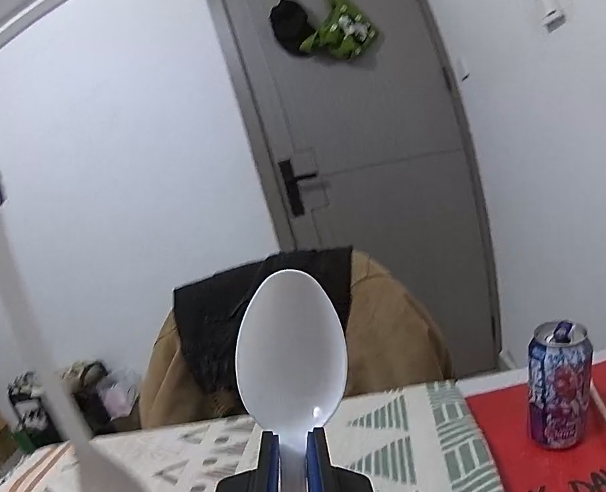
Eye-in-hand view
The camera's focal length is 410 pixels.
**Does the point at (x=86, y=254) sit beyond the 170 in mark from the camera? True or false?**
False

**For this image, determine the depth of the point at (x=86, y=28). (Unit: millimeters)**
Close to 1580 mm.

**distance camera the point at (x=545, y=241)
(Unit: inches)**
It's about 44.3 in away.

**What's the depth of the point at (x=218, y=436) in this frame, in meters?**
Maybe 0.473 m.

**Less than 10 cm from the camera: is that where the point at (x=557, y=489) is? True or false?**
False

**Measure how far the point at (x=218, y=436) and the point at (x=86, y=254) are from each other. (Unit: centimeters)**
They're about 159.0 cm apart.

